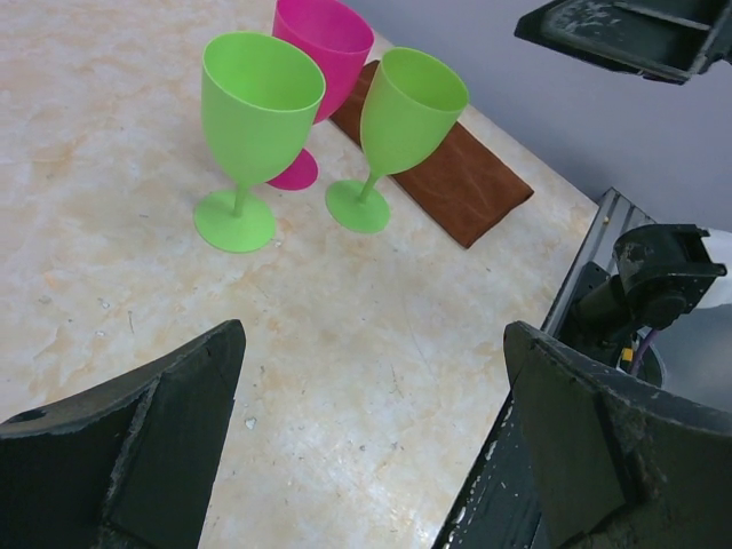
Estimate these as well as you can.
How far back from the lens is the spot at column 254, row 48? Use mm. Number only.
322
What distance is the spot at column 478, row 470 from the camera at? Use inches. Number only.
15.0
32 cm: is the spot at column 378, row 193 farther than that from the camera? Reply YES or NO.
YES.
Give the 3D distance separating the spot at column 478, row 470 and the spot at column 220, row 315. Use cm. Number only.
25.5
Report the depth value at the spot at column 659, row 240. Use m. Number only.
0.423
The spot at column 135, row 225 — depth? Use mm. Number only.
385
